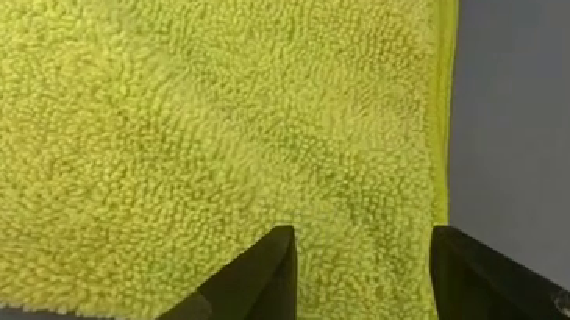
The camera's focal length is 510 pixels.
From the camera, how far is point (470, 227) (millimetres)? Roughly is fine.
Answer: 135
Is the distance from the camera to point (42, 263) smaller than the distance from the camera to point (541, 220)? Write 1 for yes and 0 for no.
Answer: 1
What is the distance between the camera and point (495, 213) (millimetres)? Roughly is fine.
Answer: 137
